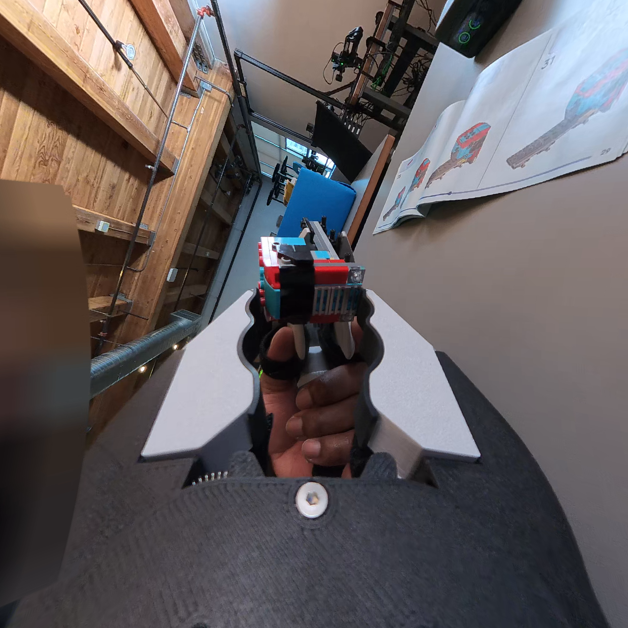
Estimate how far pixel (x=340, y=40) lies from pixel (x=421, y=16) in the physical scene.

about 1.01 m

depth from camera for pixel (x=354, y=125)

about 2.41 m

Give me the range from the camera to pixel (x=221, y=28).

about 3.25 m

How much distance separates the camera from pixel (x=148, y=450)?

about 0.06 m

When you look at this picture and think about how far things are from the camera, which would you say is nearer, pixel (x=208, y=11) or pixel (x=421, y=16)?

pixel (x=421, y=16)

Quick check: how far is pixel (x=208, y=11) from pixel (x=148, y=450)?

about 4.85 m

